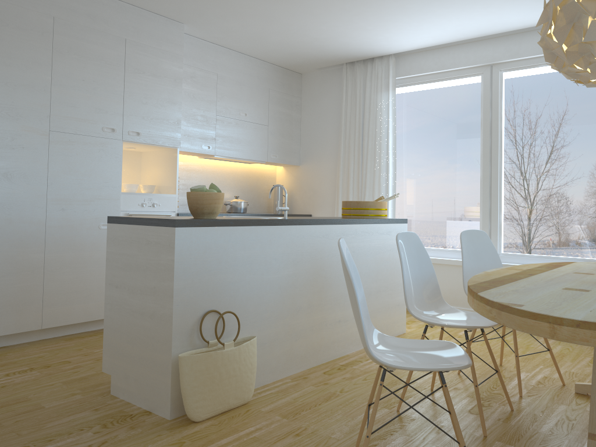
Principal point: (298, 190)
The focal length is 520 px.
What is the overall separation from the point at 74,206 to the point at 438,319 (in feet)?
9.19

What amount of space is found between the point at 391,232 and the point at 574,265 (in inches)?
57.1

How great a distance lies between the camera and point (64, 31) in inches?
153

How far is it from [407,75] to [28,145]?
3.72 metres

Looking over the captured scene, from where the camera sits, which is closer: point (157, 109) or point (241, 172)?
point (157, 109)

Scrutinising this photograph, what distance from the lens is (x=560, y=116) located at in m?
4.65

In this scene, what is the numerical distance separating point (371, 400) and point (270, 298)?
1.00 m

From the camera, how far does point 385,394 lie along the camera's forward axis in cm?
284

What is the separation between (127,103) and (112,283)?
200cm

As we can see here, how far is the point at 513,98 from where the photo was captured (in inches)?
194

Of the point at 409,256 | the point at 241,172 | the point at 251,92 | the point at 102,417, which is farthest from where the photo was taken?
the point at 241,172

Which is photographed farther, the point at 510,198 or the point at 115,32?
the point at 510,198

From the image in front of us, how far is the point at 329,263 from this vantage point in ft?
11.3

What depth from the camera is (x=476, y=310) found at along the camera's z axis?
1.82 metres

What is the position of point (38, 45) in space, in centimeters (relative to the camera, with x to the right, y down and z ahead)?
(-188, -105, 374)

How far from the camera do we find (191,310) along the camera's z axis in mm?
2538

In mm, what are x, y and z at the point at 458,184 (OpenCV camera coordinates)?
(1625, -69, 5221)

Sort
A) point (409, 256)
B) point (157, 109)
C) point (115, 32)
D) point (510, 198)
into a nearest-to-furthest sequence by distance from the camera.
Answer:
point (409, 256) < point (115, 32) < point (157, 109) < point (510, 198)

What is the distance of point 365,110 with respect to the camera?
574cm

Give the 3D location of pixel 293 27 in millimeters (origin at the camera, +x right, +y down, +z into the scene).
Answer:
(-41, -1524, 4807)

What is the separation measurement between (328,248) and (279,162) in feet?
9.17

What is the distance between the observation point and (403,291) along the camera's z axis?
14.0ft

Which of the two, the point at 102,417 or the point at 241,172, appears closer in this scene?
the point at 102,417
